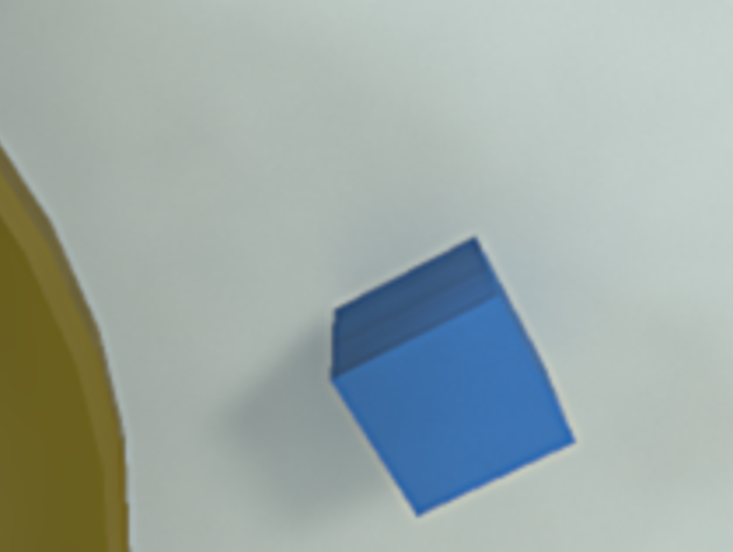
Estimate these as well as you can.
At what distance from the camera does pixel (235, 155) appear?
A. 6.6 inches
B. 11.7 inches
A

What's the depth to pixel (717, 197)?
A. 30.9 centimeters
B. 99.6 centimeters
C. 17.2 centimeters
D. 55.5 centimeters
C

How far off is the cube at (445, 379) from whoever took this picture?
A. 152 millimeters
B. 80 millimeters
A

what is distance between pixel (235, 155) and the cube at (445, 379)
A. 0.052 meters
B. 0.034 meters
A

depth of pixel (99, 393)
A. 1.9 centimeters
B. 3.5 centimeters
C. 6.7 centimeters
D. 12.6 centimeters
D

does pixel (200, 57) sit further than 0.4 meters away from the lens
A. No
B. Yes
A

